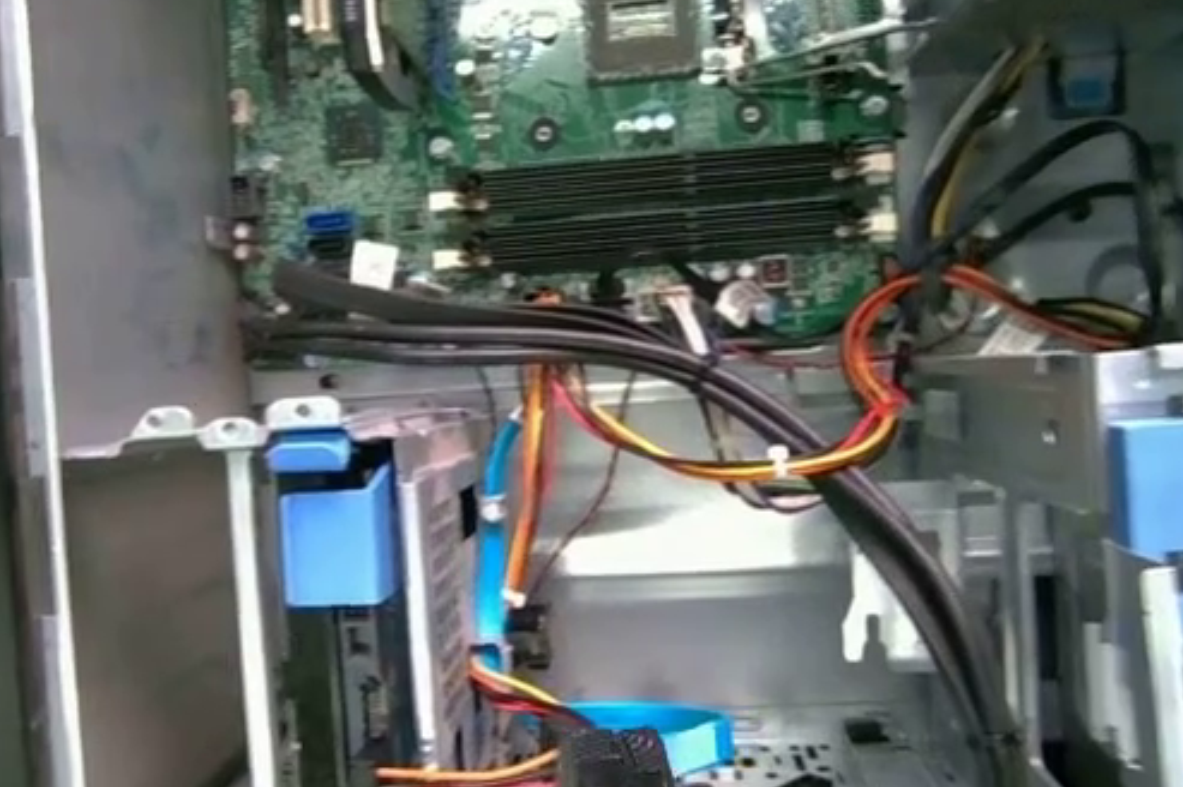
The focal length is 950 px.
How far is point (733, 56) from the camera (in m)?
0.338
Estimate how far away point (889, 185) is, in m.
0.328
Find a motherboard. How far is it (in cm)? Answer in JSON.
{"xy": [557, 49], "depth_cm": 34.8}
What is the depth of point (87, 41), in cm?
27.8
